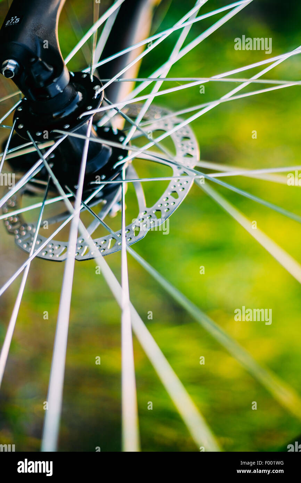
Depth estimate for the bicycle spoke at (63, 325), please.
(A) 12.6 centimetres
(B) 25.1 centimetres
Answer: B
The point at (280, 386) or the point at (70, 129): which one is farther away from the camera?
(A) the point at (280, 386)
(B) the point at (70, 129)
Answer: A
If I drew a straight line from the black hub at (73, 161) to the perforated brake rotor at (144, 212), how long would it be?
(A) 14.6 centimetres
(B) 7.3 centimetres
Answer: B
